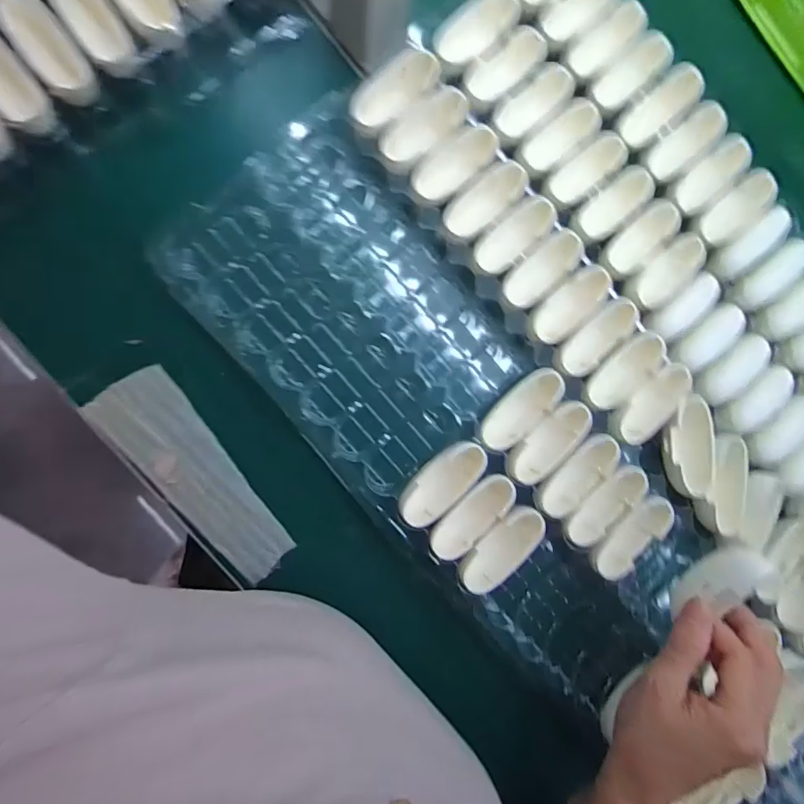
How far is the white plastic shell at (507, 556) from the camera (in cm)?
34.0
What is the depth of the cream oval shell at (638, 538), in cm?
34.9
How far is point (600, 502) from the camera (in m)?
0.34
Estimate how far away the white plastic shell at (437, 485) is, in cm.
33.7
